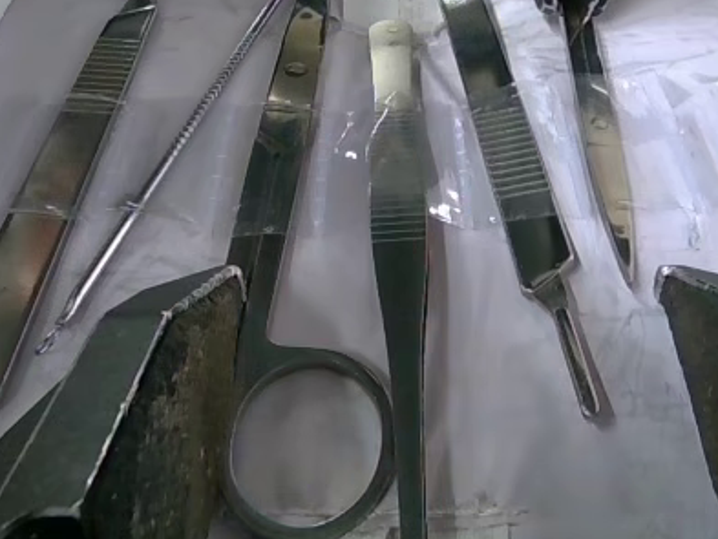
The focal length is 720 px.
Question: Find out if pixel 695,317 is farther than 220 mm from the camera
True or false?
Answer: False.

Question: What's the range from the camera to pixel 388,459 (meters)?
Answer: Looks like 0.09 m.

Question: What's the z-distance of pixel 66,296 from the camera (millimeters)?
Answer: The depth is 99 mm.

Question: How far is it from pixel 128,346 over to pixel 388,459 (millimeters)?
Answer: 35 mm

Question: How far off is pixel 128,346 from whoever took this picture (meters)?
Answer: Somewhere near 0.07 m.

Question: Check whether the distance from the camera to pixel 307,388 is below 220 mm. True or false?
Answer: True.

